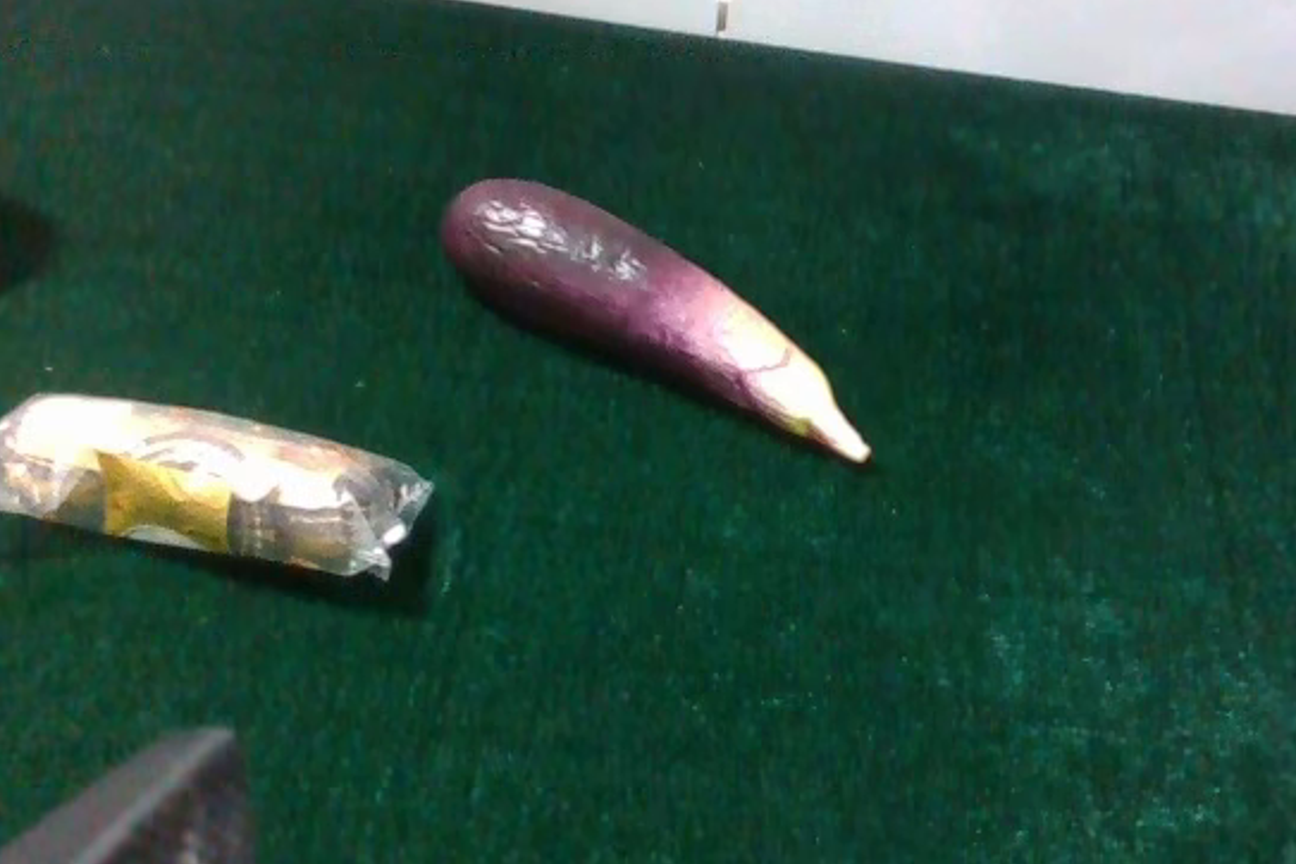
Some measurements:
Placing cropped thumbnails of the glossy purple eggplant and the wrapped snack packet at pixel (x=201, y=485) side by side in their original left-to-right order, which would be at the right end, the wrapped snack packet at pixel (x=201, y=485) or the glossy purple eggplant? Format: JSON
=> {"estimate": "the glossy purple eggplant"}
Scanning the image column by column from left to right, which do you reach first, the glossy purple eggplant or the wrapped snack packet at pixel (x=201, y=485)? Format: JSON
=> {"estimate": "the wrapped snack packet"}
